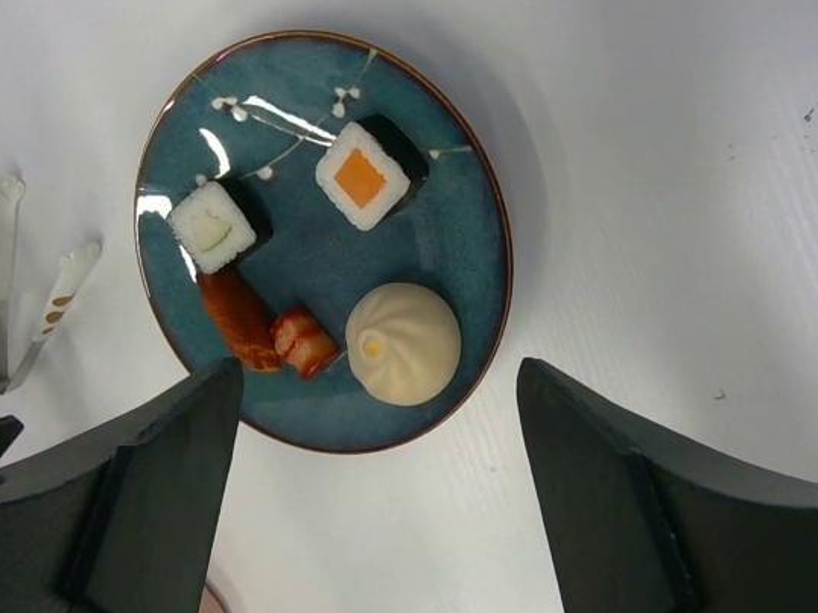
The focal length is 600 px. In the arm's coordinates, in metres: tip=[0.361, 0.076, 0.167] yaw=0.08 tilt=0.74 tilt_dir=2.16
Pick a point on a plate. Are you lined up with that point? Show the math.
Plate: at (453, 244)
Where the gripper would land if it went straight down: (499, 275)
Gap right in the picture ≈ -0.024 m
Gap up in the picture ≈ 0.011 m
Picture right, in the arm's axes = (cos(yaw), sin(yaw)) = (cos(0.08), sin(0.08)) = (0.997, 0.080)
Picture up, in the arm's axes = (-sin(yaw), cos(yaw)) = (-0.080, 0.997)
Move = gap right * picture right + gap up * picture up = -0.024 * (0.997, 0.080) + 0.011 * (-0.080, 0.997) = (-0.025, 0.009) m
New position = tip + move = (0.361, 0.076) + (-0.025, 0.009) = (0.336, 0.085) m
Length of the move = sqrt((-0.025)^2 + 0.009^2) = 0.027 m
Lined up (within 0.02 m)? 0.027 >= 0.02, so no
